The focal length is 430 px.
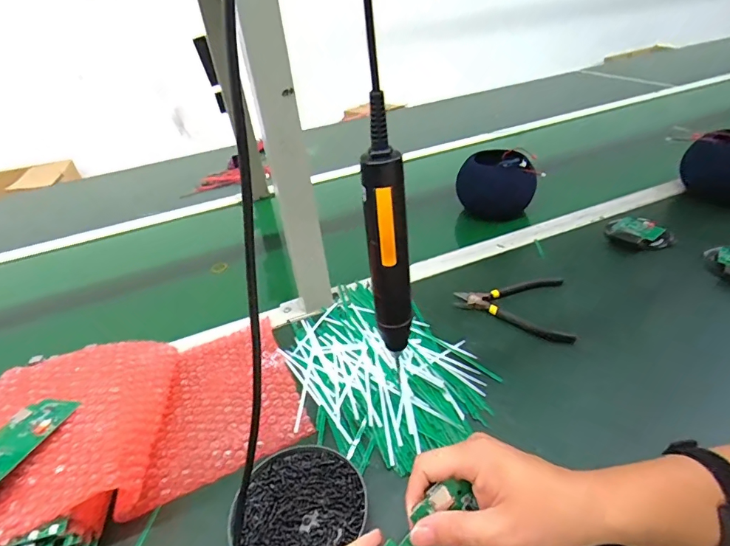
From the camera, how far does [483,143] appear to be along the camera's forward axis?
1219 millimetres

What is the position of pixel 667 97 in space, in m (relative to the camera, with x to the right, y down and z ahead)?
(1.073, -0.622, 1.539)

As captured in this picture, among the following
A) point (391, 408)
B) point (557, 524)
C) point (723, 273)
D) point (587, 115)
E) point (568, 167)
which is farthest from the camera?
point (587, 115)

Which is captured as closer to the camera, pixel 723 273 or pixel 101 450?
pixel 101 450

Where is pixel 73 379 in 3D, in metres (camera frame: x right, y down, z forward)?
(-0.305, 0.112, 0.454)

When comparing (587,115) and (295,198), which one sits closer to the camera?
(295,198)

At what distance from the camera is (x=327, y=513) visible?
366mm

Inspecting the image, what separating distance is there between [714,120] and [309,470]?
6.049 feet

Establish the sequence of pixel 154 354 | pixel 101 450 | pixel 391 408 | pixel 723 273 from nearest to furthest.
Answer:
pixel 101 450 → pixel 391 408 → pixel 154 354 → pixel 723 273

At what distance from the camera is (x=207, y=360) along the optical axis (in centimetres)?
54.2

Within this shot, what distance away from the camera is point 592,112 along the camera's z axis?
4.520ft

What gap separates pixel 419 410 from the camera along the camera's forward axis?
0.450 metres

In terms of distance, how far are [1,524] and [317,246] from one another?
391mm

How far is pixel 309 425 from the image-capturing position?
0.451m

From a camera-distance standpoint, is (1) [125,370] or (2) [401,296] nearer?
(2) [401,296]

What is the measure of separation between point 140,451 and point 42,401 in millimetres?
129

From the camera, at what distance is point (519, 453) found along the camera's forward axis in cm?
31.9

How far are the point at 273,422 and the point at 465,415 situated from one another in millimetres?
201

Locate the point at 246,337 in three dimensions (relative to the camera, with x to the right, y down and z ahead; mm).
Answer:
(-155, 85, 568)

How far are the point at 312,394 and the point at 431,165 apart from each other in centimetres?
79.0

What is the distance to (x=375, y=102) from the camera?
28.8 cm

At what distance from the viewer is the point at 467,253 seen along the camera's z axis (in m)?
0.706

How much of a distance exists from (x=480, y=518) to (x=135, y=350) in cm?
40.4
